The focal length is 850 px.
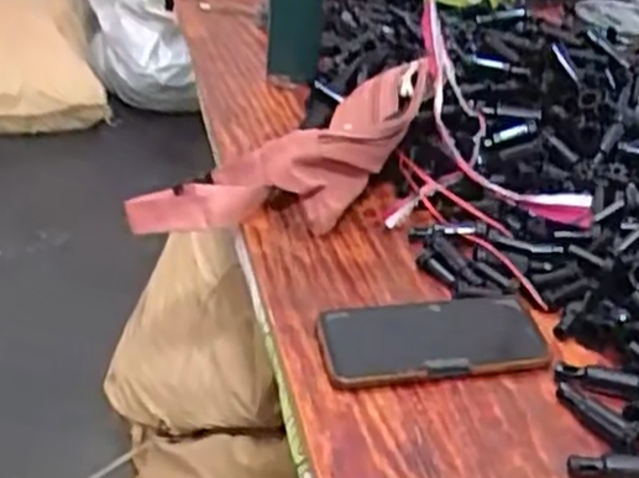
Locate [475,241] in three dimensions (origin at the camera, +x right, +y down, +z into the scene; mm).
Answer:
(133, 2, 719)

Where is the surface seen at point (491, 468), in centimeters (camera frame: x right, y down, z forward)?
(10.9, 14.6, 53.2)

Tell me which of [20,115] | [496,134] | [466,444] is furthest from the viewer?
[20,115]

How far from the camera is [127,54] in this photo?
2.690 meters

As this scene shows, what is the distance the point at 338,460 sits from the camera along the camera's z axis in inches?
21.01

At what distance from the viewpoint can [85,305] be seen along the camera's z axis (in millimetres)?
1923

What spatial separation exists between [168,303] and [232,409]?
199mm

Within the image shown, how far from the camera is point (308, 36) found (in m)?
1.077

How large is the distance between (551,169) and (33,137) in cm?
222.1

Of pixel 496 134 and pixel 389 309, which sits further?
pixel 496 134

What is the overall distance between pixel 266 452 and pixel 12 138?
6.484 feet

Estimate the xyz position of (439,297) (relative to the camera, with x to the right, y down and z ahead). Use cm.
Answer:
(9.5, 4.6, 66.9)

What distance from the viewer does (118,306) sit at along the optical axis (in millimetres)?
1900

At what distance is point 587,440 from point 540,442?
1.24 inches

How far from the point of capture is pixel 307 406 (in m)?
0.568

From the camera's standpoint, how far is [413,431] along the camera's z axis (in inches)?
21.74

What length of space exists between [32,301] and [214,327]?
1041 mm

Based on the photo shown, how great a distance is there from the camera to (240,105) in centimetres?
98.0

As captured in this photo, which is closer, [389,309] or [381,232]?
[389,309]

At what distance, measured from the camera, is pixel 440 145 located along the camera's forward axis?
33.19 inches

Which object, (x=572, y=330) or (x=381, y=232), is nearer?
(x=572, y=330)

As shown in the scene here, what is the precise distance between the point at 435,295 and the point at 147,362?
59.4 cm

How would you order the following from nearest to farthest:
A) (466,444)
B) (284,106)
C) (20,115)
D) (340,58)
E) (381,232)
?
(466,444)
(381,232)
(284,106)
(340,58)
(20,115)
